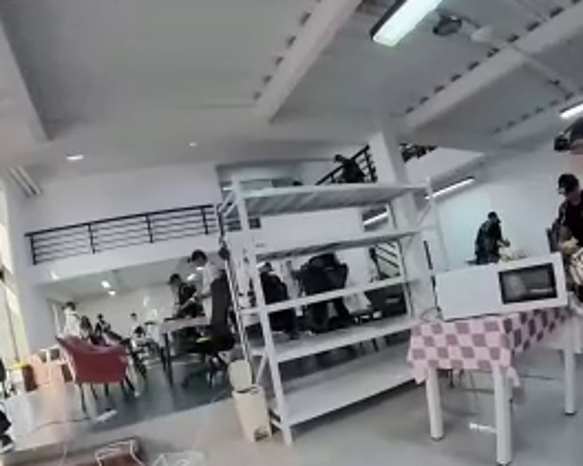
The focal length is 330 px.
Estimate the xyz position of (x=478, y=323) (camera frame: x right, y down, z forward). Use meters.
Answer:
(0.912, 0.395, 1.494)

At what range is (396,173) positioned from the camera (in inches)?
147.81

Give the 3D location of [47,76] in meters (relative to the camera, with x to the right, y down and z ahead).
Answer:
(-1.600, -1.175, 1.941)

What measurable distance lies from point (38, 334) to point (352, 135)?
5864 millimetres

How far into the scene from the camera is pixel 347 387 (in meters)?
2.504

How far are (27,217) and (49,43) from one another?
15.765ft

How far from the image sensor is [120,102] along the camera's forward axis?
8.359 ft

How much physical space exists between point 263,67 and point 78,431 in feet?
11.098

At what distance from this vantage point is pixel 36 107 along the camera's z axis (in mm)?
2062

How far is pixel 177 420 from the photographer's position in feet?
7.278

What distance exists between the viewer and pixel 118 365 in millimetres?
3033

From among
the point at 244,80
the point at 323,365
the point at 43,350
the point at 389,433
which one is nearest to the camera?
the point at 389,433

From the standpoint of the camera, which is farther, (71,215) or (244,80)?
(71,215)

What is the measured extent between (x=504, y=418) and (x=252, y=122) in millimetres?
2998

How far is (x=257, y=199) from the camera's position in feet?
8.378

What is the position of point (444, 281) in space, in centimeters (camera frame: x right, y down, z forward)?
(81.4, 22.9, 171.0)

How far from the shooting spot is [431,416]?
1.769m

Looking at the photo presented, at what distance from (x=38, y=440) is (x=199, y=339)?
189.3 cm

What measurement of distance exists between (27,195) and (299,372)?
5799 millimetres

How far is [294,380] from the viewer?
2.904 m

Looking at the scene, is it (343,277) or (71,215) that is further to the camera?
(71,215)

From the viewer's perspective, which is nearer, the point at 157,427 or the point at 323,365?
the point at 157,427

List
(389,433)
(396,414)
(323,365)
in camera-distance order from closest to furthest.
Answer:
(389,433), (396,414), (323,365)
